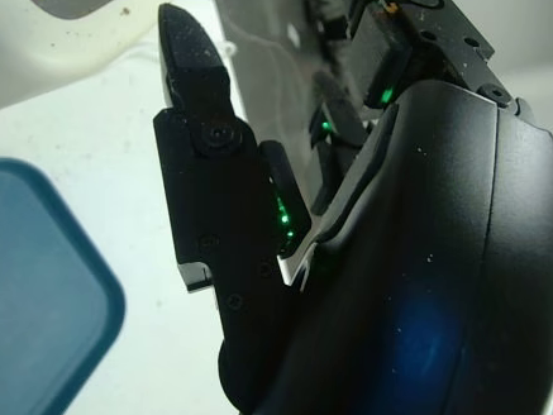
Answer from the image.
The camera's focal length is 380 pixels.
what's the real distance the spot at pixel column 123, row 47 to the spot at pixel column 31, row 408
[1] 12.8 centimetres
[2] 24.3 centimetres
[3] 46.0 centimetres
2
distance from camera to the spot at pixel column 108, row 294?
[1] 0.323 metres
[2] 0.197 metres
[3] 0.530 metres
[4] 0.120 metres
1
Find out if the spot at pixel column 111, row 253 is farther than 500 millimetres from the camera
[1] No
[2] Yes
1
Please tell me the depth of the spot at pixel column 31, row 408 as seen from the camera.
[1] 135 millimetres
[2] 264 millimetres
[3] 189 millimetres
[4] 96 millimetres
2
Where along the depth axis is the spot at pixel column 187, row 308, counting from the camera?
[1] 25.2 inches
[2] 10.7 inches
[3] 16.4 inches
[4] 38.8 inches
3
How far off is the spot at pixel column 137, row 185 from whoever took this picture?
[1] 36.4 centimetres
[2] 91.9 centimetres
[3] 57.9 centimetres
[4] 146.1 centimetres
1
